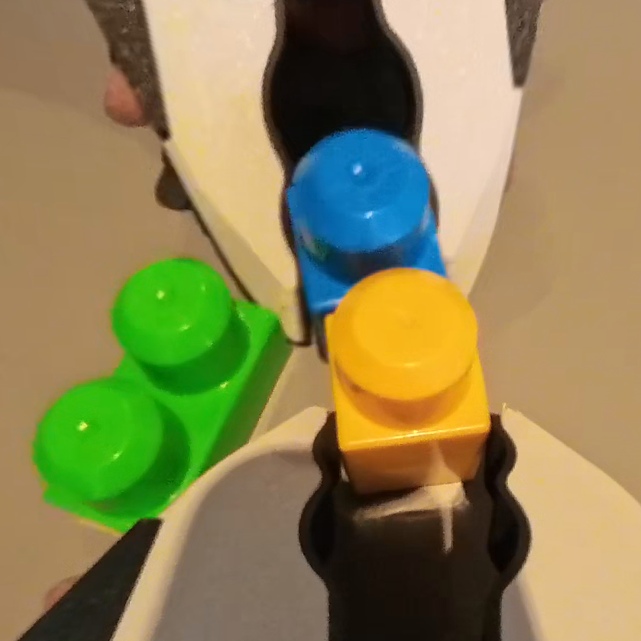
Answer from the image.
Q1. Under 5.6 centimetres from the camera, the yellow one-stud block seen at [404, 364]?
A1. Nope

Q2. does the surface at [291, 482] sit further than 7 centimetres away from the lens
A2. Yep

Q3. Is the surface at [143, 635] further away from the camera than the blue block seen at [360, 214]?
A3. Nope

Q4. I'm wondering how far the yellow one-stud block seen at [404, 364] is from the surface at [113, 214]. Tell me briefly.
A4. roughly 13 centimetres

